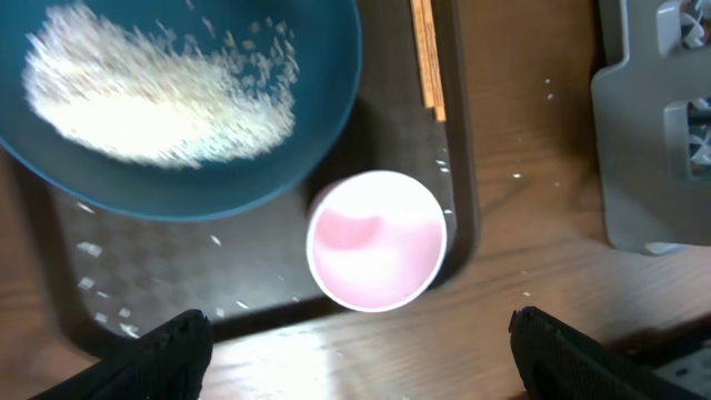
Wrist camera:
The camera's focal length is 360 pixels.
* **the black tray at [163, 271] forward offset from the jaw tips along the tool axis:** 125 mm
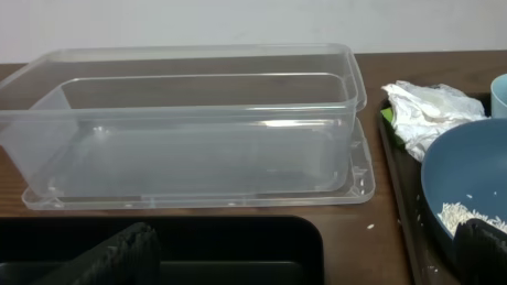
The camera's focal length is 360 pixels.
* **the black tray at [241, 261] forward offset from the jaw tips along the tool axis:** 123 mm
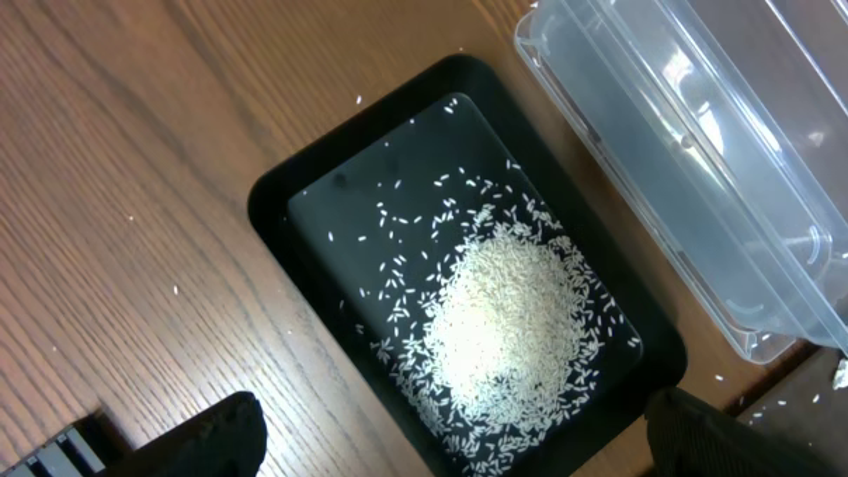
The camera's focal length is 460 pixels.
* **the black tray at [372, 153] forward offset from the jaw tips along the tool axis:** 255 mm
